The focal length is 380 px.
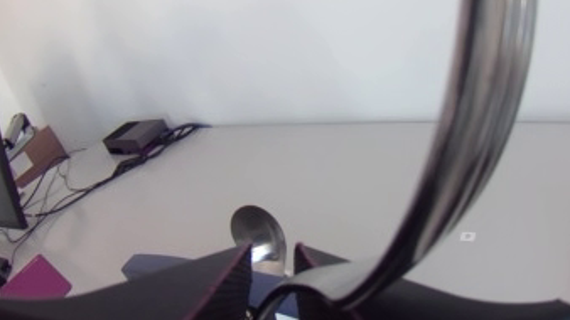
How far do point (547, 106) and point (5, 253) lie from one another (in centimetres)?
130.2

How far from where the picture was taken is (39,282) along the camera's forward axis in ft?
2.13

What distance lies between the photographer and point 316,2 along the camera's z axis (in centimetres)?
66.5

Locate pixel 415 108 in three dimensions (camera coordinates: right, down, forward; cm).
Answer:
(24.3, -9.5, 67.9)

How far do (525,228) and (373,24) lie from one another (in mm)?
422

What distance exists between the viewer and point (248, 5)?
0.75 meters

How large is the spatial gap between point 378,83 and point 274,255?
0.49 meters

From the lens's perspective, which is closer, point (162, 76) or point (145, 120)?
point (162, 76)

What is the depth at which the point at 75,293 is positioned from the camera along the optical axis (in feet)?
1.92

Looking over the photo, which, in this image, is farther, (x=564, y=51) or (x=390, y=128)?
(x=390, y=128)

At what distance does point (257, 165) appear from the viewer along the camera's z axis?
29.73 inches

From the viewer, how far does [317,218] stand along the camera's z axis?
0.55 metres

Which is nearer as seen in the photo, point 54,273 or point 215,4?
point 54,273

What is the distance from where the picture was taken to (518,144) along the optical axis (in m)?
0.51

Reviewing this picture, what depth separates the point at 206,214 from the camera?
0.67 metres

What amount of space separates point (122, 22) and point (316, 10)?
25.75 inches

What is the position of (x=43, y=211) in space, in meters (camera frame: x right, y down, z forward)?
(-0.729, 0.159, 0.986)
